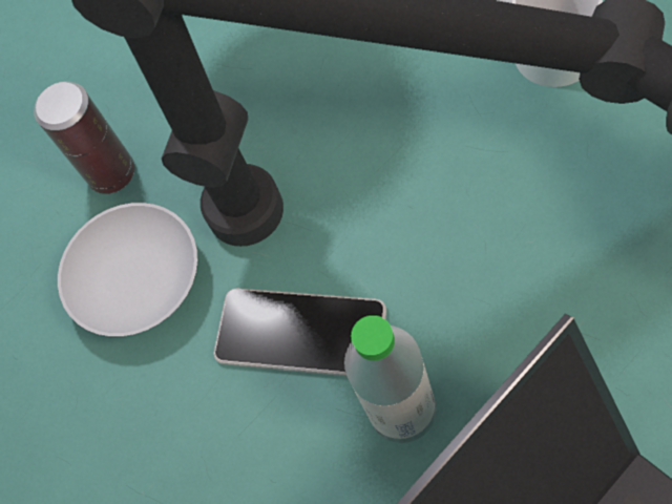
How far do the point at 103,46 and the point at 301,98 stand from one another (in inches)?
9.69

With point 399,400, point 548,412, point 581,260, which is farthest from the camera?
point 581,260

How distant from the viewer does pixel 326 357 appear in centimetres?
93.1

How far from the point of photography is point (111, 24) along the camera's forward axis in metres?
0.698

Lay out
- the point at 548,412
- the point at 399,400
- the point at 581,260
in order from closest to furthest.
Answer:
1. the point at 548,412
2. the point at 399,400
3. the point at 581,260

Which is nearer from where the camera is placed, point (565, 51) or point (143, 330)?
point (565, 51)

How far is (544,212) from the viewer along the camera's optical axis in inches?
37.92

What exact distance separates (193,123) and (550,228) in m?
0.350

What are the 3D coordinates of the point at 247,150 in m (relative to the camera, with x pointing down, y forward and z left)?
(-0.104, 1.051, 0.091)

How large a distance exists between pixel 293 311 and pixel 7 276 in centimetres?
30.5

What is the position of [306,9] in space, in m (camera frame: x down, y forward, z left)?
(-0.170, 0.719, 0.021)

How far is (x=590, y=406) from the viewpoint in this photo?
0.769 meters

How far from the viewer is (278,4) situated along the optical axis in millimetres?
711

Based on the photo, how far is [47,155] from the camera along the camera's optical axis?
109.2cm

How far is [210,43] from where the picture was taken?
44.00 inches

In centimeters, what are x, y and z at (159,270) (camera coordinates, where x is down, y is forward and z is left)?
(1.8, 100.5, 17.3)

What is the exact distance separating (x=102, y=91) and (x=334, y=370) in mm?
423

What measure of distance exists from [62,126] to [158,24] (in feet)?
0.856

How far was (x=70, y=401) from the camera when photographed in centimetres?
96.6

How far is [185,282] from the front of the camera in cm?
98.1

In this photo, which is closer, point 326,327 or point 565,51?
point 565,51

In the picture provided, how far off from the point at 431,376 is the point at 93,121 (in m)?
0.393
